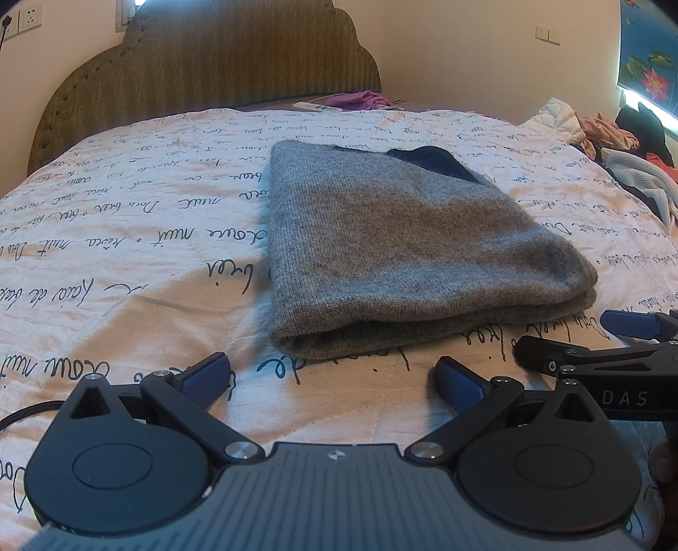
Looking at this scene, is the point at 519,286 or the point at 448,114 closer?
the point at 519,286

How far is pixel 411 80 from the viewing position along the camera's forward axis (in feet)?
6.270

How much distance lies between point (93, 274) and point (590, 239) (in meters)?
0.469

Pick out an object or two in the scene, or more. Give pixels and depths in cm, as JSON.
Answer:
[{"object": "bedspread", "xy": [126, 253], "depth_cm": 20.8}, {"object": "grey knit garment", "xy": [407, 249], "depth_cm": 15.4}]

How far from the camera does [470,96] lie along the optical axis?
1.725 meters

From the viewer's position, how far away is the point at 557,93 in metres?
1.373

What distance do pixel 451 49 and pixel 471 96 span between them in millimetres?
377

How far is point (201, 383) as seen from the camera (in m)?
0.104

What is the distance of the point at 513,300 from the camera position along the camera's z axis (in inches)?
5.30

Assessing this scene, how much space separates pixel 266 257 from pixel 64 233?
23.4cm

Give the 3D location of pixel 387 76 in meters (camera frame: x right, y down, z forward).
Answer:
(0.405, -1.601, 2.000)

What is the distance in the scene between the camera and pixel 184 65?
0.876m

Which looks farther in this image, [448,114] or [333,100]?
[333,100]

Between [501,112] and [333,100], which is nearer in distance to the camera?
[333,100]

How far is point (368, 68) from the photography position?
1800mm

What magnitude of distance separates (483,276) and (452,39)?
7.680 feet

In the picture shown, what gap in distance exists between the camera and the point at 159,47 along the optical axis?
0.756m

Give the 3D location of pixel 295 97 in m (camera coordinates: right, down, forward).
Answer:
(-0.192, -0.976, 1.416)
